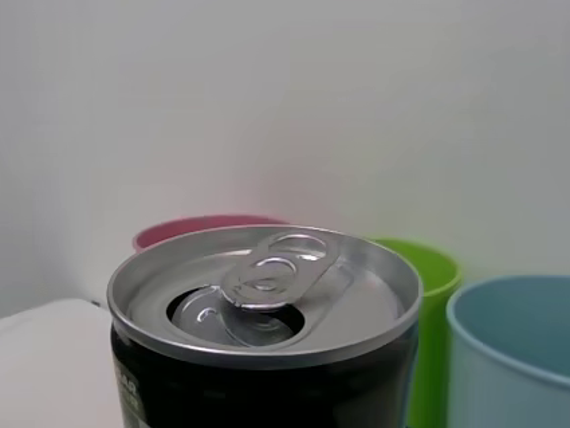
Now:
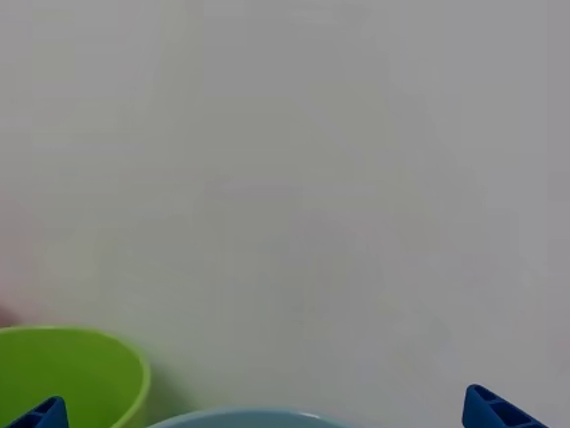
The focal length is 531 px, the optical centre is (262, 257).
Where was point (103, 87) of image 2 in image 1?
[414, 53]
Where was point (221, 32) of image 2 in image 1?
[527, 3]
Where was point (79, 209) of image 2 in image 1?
[380, 149]
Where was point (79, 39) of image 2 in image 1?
[396, 19]
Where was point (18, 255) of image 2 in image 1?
[314, 190]
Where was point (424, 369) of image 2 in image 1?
out of view
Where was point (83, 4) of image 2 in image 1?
out of view
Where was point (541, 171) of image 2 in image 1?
out of view
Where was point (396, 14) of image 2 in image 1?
out of view
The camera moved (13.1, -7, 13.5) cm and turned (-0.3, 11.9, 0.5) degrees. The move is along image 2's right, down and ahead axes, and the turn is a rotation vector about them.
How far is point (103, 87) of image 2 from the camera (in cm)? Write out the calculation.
Match in image 1: (414, 53)
Lens distortion: small
Without the rotation = (414, 53) rotated by (0.3, -11.9, -0.5) degrees = (298, 56)
Parallax in x = 298 - 103 = 195 px
Pixels from centre = 298 - 262 = 36 px
Depth = (focal length * move right - pixels from centre * move ahead) / parallax = (531 * 13.1 - 36 * 13.5) / 195 = (6956.1 - 486) / 195 = 6470.1 / 195 = 33.2 cm
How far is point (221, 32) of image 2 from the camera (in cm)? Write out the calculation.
Match in image 1: (527, 3)
Lens distortion: small
Without the rotation = (527, 3) rotated by (0.3, -11.9, -0.5) degrees = (399, 17)
Parallax in x = 399 - 221 = 178 px
Pixels from centre = 399 - 262 = 137 px
Depth = (focal length * move right - pixels from centre * move ahead) / parallax = (531 * 13.1 - 137 * 13.5) / 178 = (6956.1 - 1849.5) / 178 = 5106.6 / 178 = 28.7 cm
